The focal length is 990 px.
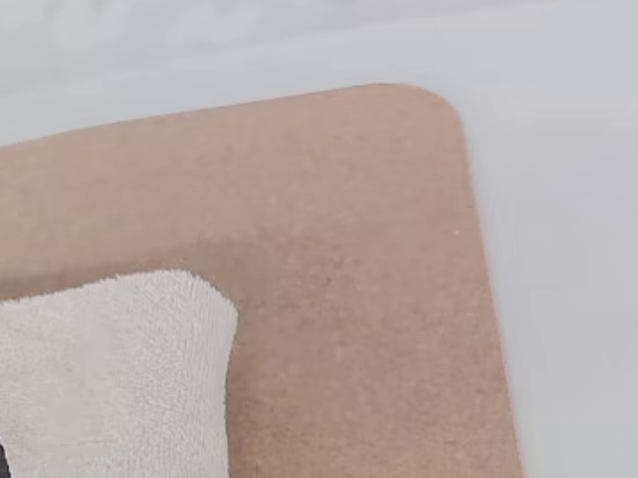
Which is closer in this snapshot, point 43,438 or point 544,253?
point 43,438

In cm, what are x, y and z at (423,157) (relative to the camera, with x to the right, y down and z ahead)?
(4.6, -3.6, 42.6)

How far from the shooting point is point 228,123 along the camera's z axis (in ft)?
1.529

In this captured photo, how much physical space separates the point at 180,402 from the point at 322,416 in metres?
0.056

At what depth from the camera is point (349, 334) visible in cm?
36.7

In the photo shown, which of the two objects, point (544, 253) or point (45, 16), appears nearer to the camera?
point (544, 253)

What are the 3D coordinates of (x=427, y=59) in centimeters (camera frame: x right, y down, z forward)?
(5.3, -9.0, 48.1)

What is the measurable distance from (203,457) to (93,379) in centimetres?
4.7

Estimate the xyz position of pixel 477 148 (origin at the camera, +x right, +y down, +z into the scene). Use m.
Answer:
(0.070, -0.040, 0.430)

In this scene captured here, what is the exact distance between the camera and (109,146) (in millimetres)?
472

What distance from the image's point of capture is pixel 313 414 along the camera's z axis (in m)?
0.345

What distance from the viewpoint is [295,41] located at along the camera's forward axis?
51.1 cm

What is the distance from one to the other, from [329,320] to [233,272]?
4.9 centimetres

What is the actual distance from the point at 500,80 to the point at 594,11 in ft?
0.257

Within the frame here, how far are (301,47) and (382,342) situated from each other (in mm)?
203

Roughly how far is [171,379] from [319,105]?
0.188 m

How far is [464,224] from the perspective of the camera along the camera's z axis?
395mm

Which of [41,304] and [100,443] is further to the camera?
[41,304]

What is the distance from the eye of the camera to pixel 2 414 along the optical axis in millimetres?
326

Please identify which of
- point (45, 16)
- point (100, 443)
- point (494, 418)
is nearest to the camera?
point (100, 443)

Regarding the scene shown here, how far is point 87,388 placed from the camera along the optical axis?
1.053ft

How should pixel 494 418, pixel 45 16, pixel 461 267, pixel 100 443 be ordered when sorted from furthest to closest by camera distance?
pixel 45 16, pixel 461 267, pixel 494 418, pixel 100 443

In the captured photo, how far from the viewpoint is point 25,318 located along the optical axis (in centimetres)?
34.7
